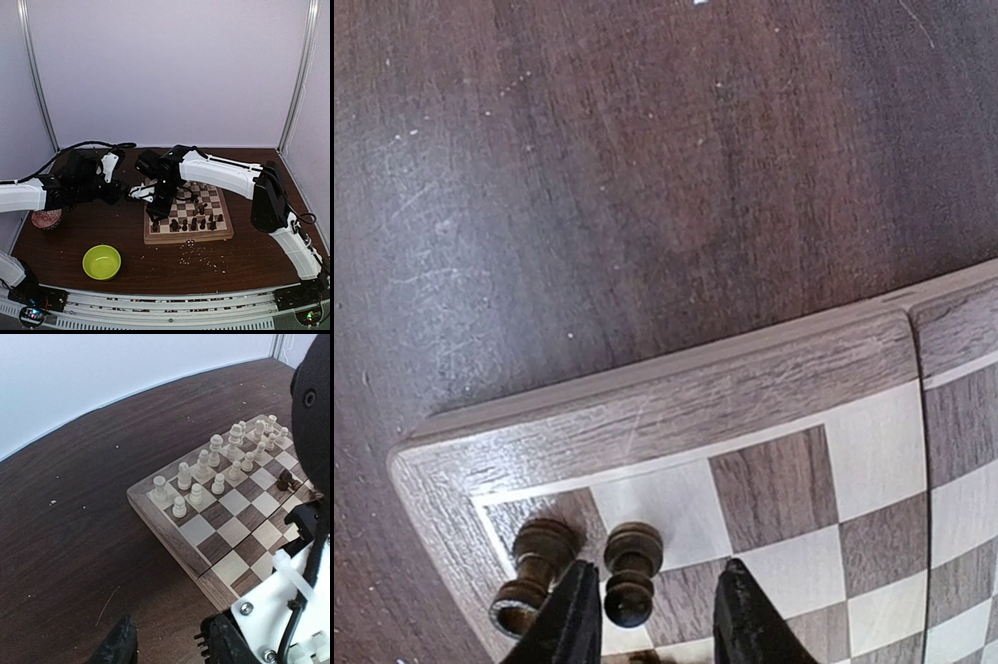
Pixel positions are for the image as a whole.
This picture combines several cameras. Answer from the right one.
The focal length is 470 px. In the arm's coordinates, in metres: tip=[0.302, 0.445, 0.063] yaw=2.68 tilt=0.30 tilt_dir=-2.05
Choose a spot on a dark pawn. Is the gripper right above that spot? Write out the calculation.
Dark pawn: pixel (632, 567)
Where the gripper would land: (656, 569)
Offset right in the image: about -0.006 m
Offset up in the image: about -0.002 m
Image right, in the arm's axes = (cos(yaw), sin(yaw)) = (cos(2.68), sin(2.68)) = (-0.895, 0.445)
Image up, in the arm's axes = (-sin(yaw), cos(yaw)) = (-0.445, -0.895)
Move = offset right * image right + offset up * image up = -0.006 * (-0.895, 0.445) + (-0.002) * (-0.445, -0.895) = (0.006, -0.001) m
New position = tip + move = (0.302, 0.445) + (0.006, -0.001) = (0.308, 0.444) m
Distance to move = sqrt(0.006^2 + (-0.001)^2) = 0.006 m
Lined up (within 0.02 m)? 0.006 < 0.02, so yes
